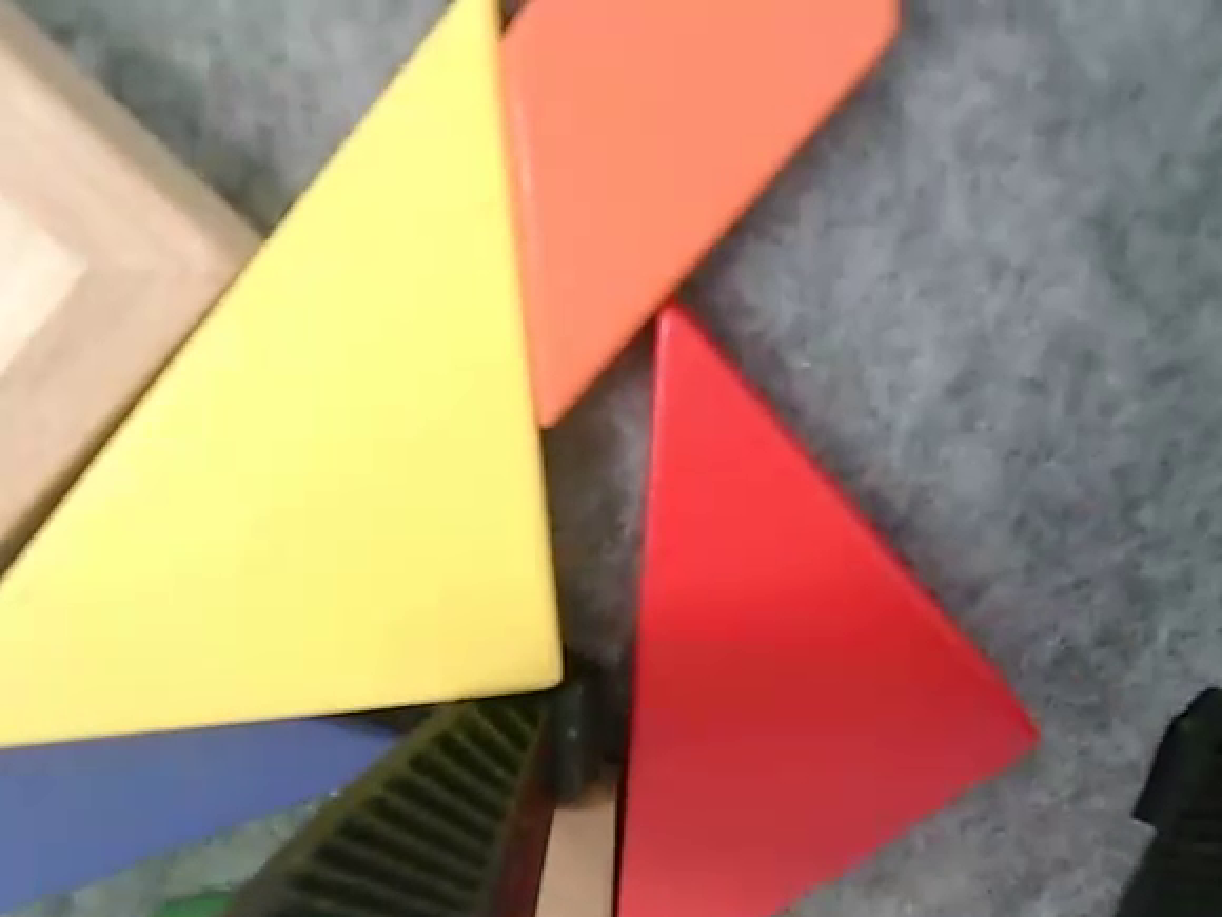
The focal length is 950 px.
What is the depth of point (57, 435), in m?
0.09
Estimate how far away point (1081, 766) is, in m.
0.12
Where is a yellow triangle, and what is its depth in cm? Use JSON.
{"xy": [340, 485], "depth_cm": 9.8}
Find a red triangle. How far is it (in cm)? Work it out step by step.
Pixel: (780, 635)
Edges: (636, 655), (1004, 681)
Size in the image = √((1004 - 636)² + (681 - 655)²) = 369 px
Actual size ≈ 4.3 cm
Depth = focal length × actual size / size in the image = 950 × 4.3 / 369 = 11.1 cm
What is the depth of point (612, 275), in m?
0.09
